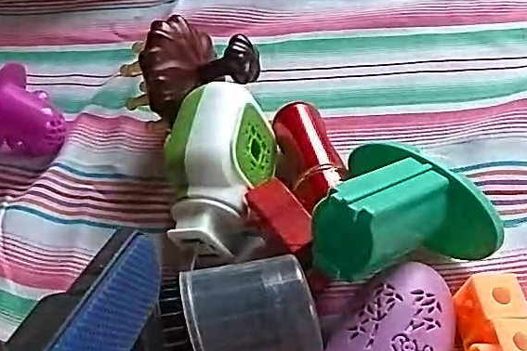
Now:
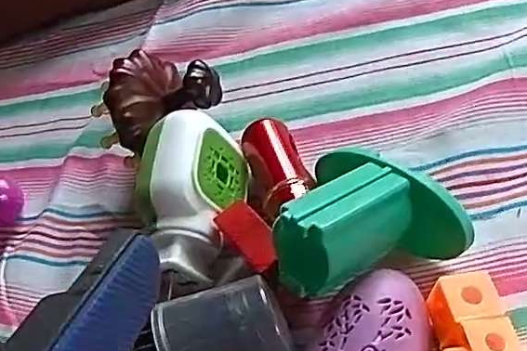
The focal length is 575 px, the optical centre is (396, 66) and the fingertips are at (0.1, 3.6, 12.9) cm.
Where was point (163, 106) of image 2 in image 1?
[197, 75]
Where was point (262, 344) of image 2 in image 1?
[293, 323]
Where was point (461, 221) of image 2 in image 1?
[495, 224]
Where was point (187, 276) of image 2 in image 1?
[211, 248]
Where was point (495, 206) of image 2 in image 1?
[519, 216]
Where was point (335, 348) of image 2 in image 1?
[366, 334]
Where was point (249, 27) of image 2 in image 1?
[283, 11]
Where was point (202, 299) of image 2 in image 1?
[232, 272]
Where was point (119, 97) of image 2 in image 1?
[154, 60]
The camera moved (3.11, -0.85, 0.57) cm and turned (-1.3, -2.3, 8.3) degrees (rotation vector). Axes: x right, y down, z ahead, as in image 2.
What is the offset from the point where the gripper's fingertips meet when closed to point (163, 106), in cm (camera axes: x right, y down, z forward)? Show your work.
In image 1: (197, 75)
Lens distortion: too large to triangulate
Depth by eye ~ 26.9 cm
Right of the camera ~ -11.6 cm
Down from the camera ~ 2.0 cm
From the fingertips = (right, down, depth) - fingertips = (-11.6, 2.0, 26.9) - (0.1, 3.6, 12.9) = (-11.7, -1.6, 14.0) cm
Would closing now pinch that exact spot? no
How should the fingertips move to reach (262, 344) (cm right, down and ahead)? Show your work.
In image 1: (293, 323)
Lens distortion: too large to triangulate
Depth by eye ~ 17.5 cm
Right of the camera ~ -4.6 cm
Down from the camera ~ 9.5 cm
From the fingertips = (right, down, depth) - fingertips = (-4.6, 9.5, 17.5) - (0.1, 3.6, 12.9) = (-4.7, 5.9, 4.6) cm
Would closing now pinch that exact spot? no
